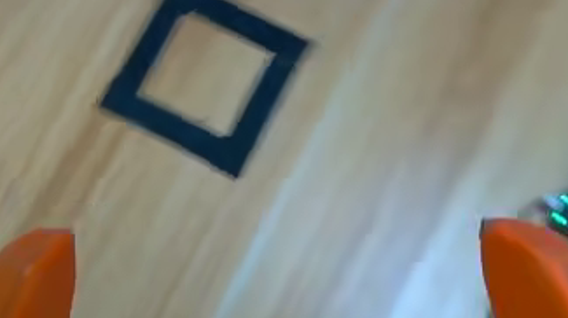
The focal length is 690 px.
From the image, the width of the tape square located at (205, 75) is estimated at 9.9 cm.
The image puts the tape square located at (205, 75) at a depth of 43.7 cm.
